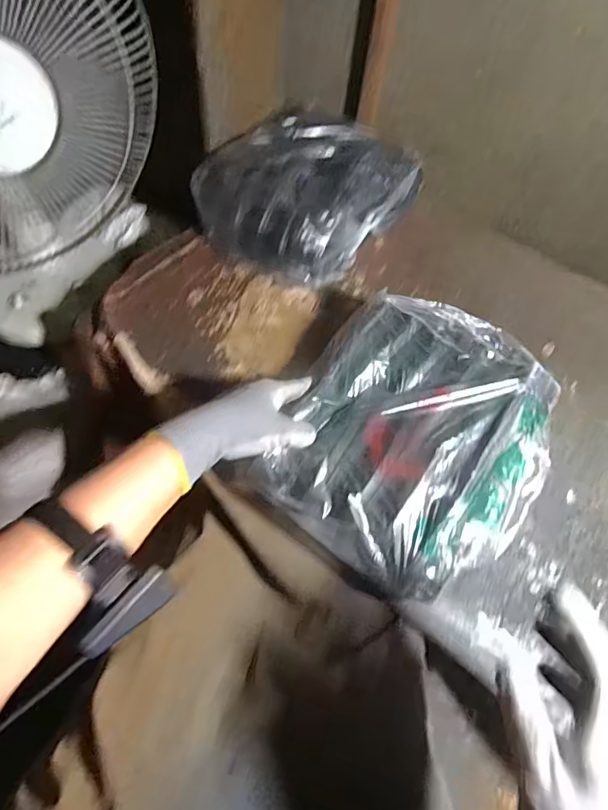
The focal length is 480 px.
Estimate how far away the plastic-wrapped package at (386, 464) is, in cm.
48.0
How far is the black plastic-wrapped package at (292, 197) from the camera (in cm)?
70.6
